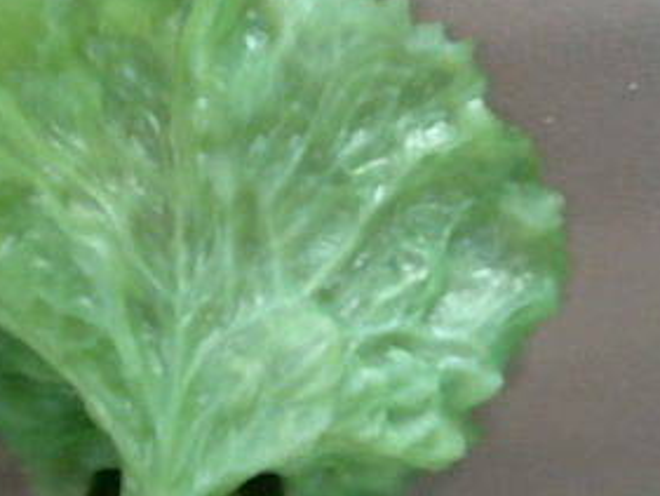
Q1. Distance from camera to point (146, 346): does it exceed 8.8 inches? True or false?
A1. False

Q2. the depth at point (179, 8)? Answer in inches. No need to be exact. Say it as you would aloud.
A2. Five inches

Q3. How much distance lies between point (325, 440) and point (149, 407), point to point? Answer in inches. No need to be exact. Say it as you would aloud.
A3. One inch

Q4. the depth at point (78, 264)? Answer in inches. No need to be exact. Say it as you would aloud.
A4. Five inches

Q5. what is distance of point (3, 342) to the camera
Answer in inches. No need to be exact. Say it as you would aloud.
A5. Five inches

Q6. At what distance from the camera does point (325, 440) appear? Answer in inches. No need to be exact. Say it as you would aloud.
A6. Five inches

